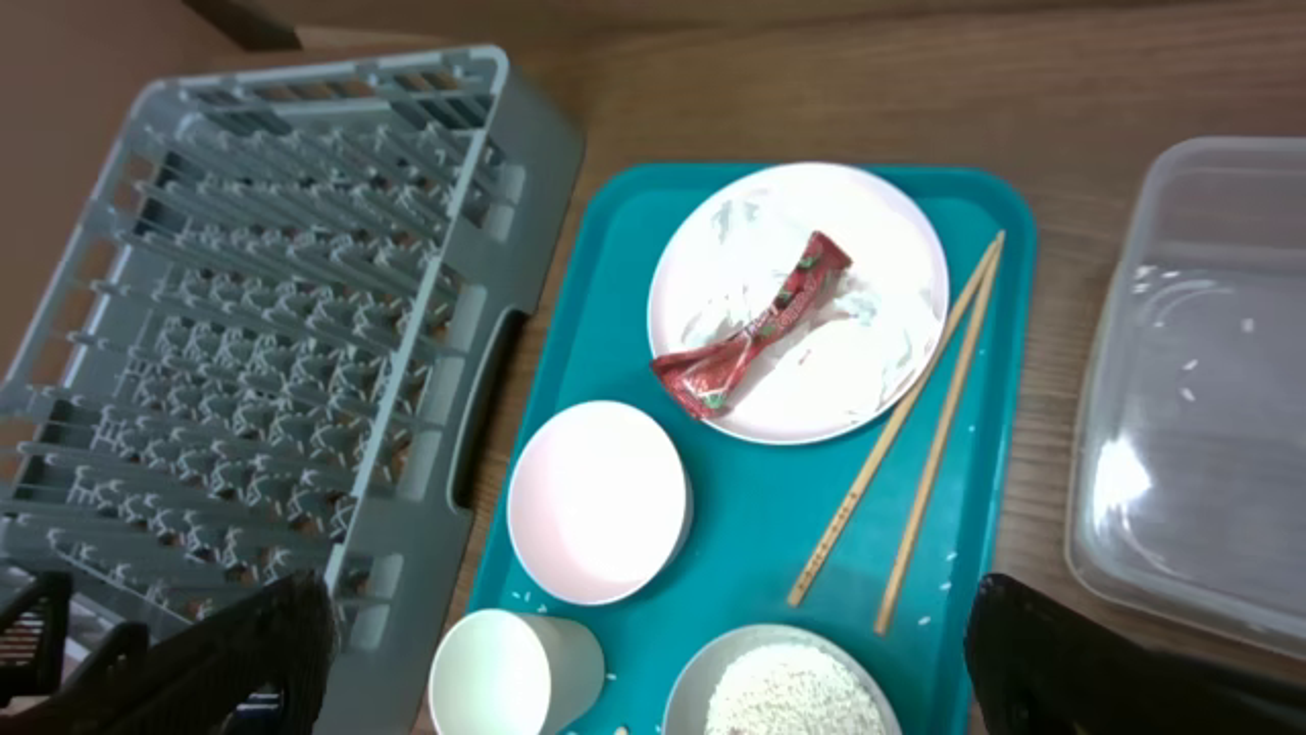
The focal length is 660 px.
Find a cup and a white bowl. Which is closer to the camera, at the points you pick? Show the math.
Cup: pixel (515, 684), depth ≈ 37.8 cm
White bowl: pixel (600, 511), depth ≈ 43.3 cm
Comparison: 37.8 < 43.3
Closer: cup
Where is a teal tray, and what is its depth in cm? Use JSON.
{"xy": [768, 488], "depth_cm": 40.0}
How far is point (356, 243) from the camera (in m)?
0.563
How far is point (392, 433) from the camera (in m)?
0.434
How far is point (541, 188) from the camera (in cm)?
50.5
